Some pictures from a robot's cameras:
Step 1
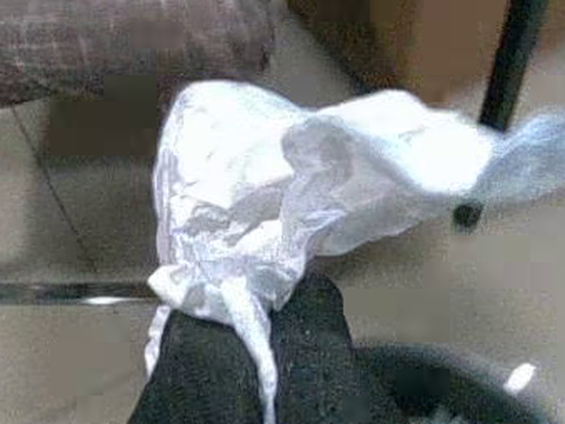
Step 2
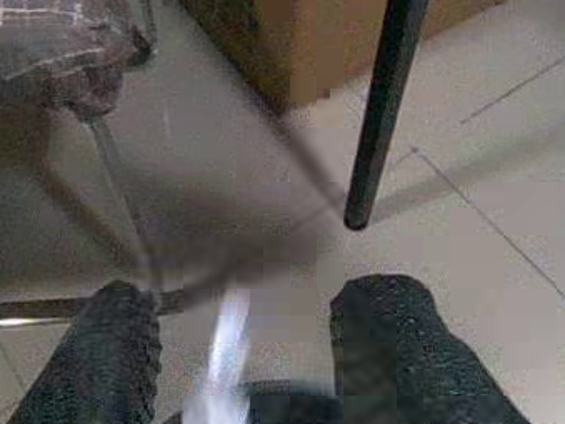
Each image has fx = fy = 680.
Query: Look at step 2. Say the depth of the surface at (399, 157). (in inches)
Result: 31.3
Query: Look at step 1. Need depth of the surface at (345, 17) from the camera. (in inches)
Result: 34.3
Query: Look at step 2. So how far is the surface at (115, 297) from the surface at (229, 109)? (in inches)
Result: 29.2
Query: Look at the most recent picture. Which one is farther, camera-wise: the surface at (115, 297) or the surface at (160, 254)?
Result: surface at (160, 254)
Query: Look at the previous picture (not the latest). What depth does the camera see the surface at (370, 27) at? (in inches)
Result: 32.6
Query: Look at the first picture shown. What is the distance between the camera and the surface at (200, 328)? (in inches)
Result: 2.9
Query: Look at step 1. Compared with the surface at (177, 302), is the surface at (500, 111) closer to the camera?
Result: no
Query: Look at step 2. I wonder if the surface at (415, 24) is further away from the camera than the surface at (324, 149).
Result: no
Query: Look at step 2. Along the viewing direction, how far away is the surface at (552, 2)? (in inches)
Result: 36.1
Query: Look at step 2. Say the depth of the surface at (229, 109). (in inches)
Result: 32.2
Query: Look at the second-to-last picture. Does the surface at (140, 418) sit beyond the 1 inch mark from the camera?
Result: yes
